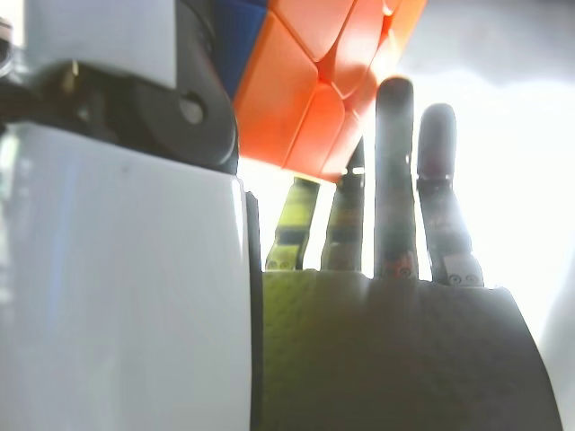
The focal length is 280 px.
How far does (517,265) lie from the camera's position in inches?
11.58

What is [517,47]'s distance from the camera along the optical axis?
0.881 feet

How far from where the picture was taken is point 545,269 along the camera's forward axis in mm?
284

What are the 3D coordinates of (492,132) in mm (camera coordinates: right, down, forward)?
(193, -89, 286)

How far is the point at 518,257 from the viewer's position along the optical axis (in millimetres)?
293

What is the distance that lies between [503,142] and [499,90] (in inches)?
2.08

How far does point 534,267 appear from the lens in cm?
28.9

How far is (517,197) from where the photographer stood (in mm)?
286

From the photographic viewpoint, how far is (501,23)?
0.888ft

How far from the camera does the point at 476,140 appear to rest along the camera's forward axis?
291 mm

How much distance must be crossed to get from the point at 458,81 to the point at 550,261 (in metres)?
0.210

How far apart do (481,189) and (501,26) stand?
164mm

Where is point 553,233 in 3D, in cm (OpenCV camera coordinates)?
(25.1, 1.5, 27.6)

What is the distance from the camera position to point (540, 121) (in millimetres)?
270

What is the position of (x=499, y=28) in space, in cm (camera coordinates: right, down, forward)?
(19.4, -19.1, 27.2)

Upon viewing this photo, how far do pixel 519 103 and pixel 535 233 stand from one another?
13.3 centimetres

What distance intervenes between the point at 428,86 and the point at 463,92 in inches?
1.42
